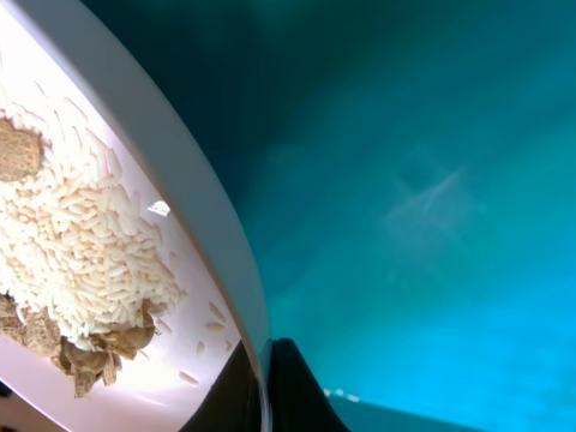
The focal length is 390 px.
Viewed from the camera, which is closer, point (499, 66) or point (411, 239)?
point (499, 66)

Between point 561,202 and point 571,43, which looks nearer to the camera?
point 571,43

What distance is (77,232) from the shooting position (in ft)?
0.306

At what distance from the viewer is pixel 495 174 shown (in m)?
0.111

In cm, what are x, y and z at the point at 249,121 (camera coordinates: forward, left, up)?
(12.1, 1.2, 2.9)

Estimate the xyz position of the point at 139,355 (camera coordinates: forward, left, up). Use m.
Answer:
(0.118, 0.046, -0.043)

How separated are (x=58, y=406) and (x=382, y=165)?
142 mm

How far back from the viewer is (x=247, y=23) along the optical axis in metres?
0.104

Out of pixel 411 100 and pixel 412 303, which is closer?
pixel 411 100

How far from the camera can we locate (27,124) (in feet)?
0.271

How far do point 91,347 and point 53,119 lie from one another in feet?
0.249

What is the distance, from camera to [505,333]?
14.6cm

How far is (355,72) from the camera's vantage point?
0.104 meters

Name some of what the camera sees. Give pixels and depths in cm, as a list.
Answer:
- tilted pale-pink bowl [213,216]: 6.4 cm

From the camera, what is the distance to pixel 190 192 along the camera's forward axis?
0.198 ft

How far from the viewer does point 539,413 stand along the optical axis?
0.551 feet
